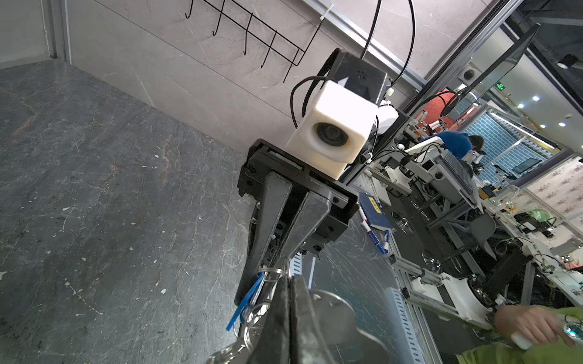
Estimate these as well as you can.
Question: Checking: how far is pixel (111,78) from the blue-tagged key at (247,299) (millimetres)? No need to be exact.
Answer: 876 mm

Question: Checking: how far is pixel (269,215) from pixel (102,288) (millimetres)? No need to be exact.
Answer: 372 mm

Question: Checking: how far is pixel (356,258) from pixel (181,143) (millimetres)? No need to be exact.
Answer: 650 mm

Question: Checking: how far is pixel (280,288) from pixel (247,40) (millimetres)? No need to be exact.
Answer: 665 mm

